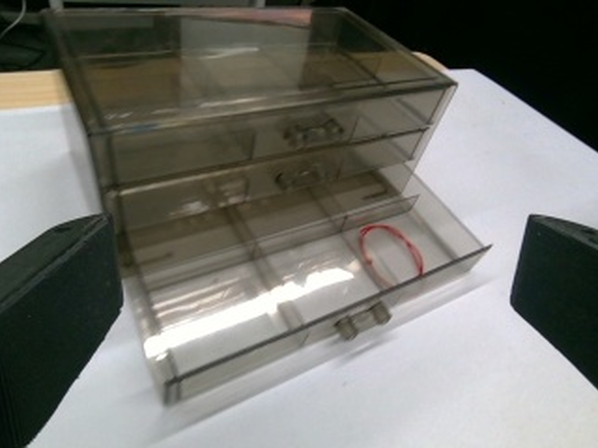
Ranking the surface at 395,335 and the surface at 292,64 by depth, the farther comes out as the surface at 292,64.
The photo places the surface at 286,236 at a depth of 28 centimetres.
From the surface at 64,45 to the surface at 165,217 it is 11 centimetres.
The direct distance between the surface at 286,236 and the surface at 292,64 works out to 15 centimetres.
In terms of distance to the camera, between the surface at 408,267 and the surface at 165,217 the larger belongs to the surface at 408,267.
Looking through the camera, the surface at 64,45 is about 22 centimetres away.
